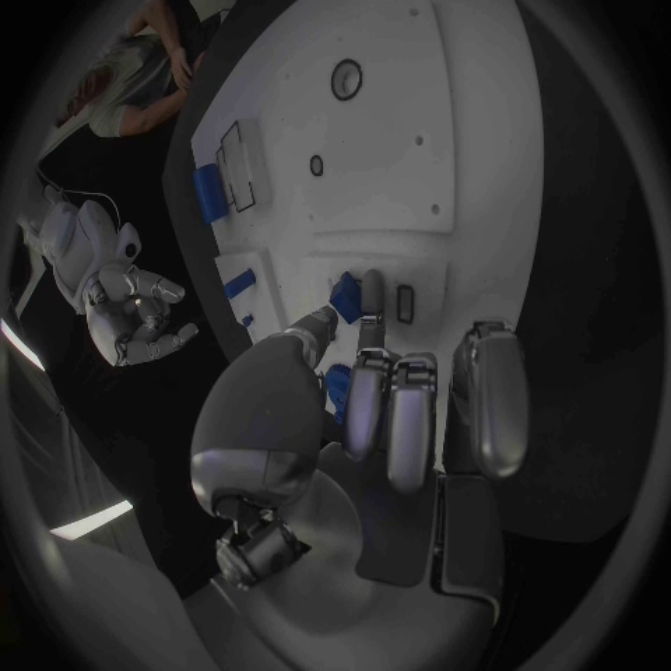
Q: Where along the depth axis is pixel (203, 276), counting from the camera? Give it in meters. Return JSON.
A: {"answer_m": 0.400}
Q: The board at (420, 140) is how far from pixel (273, 222)? Give it in meters. Return JSON.
A: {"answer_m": 0.148}
Q: Is pixel (273, 222) nearer the camera than the board at (420, 140), or is it the reverse? Return JSON.
A: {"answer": "board at (420, 140)"}
Q: What distance separates pixel (441, 341) from pixel (390, 277)? Give it in meters. Return JSON.
A: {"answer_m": 0.055}
Q: I want the one farther from the camera, pixel (449, 249) or pixel (390, 277). Return JSON.
A: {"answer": "pixel (390, 277)"}
Q: Where along the depth axis is pixel (441, 341), counting from the camera? Give it in meters. Return JSON.
A: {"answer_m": 0.130}
Q: Of pixel (290, 139) and pixel (249, 171), which has the smaller depth? Return JSON.
A: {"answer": "pixel (290, 139)"}
